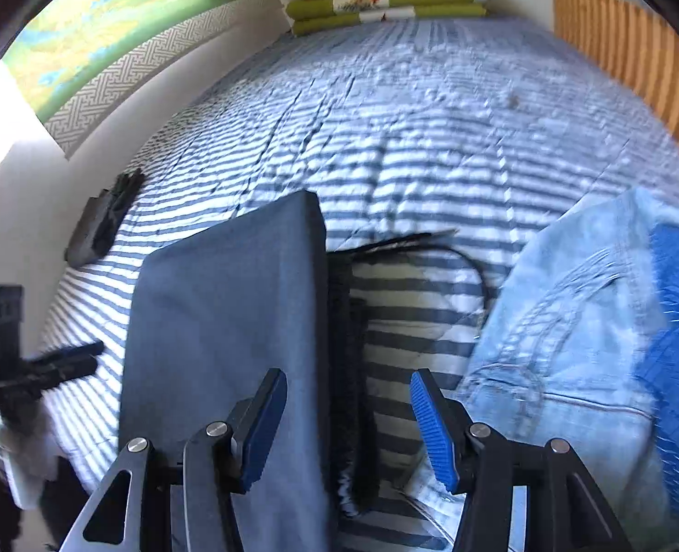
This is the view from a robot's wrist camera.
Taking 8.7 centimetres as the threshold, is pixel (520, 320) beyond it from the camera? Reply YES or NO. YES
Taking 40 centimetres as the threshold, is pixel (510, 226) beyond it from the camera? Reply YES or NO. NO
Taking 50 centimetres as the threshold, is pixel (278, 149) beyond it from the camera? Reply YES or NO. NO
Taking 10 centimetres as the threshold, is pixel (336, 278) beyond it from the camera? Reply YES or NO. YES
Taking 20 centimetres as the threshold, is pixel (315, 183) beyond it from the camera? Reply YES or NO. YES
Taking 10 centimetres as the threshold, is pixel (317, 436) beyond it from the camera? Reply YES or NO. YES
